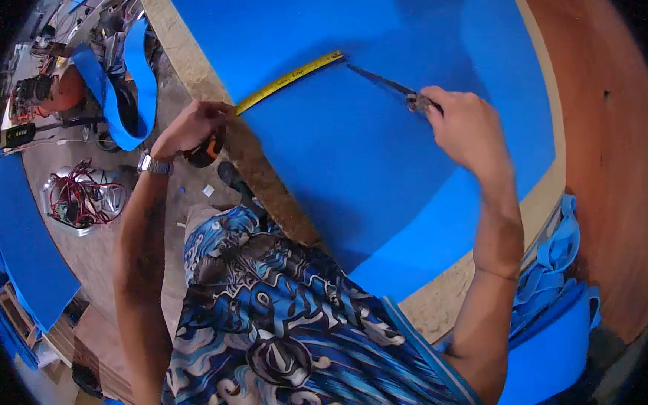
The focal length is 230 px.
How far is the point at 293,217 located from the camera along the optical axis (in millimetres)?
429

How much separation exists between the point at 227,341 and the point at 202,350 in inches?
1.12

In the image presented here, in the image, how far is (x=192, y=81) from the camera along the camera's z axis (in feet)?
1.048

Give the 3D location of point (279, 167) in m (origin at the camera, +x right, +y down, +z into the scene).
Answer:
(-0.078, -0.060, 0.386)

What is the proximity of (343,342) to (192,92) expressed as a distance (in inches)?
17.23

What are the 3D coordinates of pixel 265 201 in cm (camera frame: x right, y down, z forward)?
(-11.0, -0.1, 42.1)

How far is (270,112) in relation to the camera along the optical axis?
348 millimetres

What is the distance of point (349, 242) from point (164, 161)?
363mm

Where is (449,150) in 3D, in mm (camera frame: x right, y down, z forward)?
(137, -56, 217)

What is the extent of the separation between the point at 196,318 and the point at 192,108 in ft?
0.939

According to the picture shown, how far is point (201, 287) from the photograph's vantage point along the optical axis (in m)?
0.294

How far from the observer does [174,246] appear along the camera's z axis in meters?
1.277

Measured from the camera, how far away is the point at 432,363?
16.7 cm

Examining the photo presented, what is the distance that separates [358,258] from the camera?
1.538 feet

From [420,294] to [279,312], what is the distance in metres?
0.526

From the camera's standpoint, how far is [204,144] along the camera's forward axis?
0.294 meters

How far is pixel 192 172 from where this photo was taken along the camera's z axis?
1.158 metres
